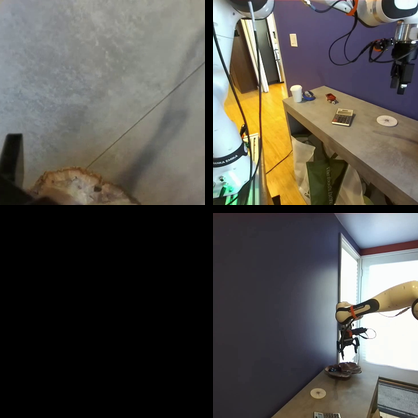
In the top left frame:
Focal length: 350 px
**Question:** Estimate how far from the lens the table at (78, 54) is. (in metres)
**Answer:** 0.418 meters

**Question:** More than 0.99 meters between the camera and the spot at (121, 199)?
**Answer:** no

**Question:** Quick check: how far is the table at (78, 54) from the spot at (171, 107), in metres?
**Answer:** 0.128 meters

**Question:** Estimate depth: the spot at (58, 196). (in metres)
**Answer:** 0.422 meters

**Question:** So how far away from us is the spot at (147, 90) in this picture, in metres?
**Answer:** 0.429 meters

**Question:** In this picture, how far from the camera is the spot at (171, 107), in metres?
**Answer:** 0.435 meters

**Question:** Tell me the distance from the viewpoint to the spot at (115, 86). (in metres)
**Answer:** 0.428 meters

**Question:** The spot at (115, 127) is how far from the camera, in metres?
**Answer:** 0.440 meters

